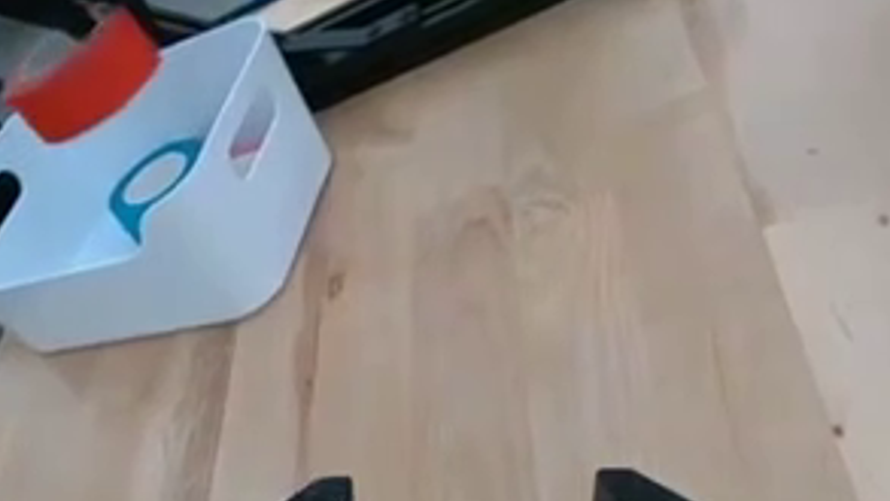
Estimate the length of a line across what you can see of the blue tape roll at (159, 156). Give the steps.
Actual span ≈ 5.6 cm
Edges: (122, 221), (181, 140)
Apparent span = √((181 − 122)² + (221 − 140)²) = 100 px
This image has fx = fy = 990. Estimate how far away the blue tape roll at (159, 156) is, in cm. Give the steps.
Distance from the camera = focal length × actual span ÷ apparent span = 990 × 5.6 ÷ 100 = 55.4 cm
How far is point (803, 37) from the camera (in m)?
0.407
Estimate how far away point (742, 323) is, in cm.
33.2
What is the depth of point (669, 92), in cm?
42.8
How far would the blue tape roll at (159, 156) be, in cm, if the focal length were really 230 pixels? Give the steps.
Distance from the camera = focal length × actual span ÷ apparent span = 230 × 5.6 ÷ 100 = 12.9 cm
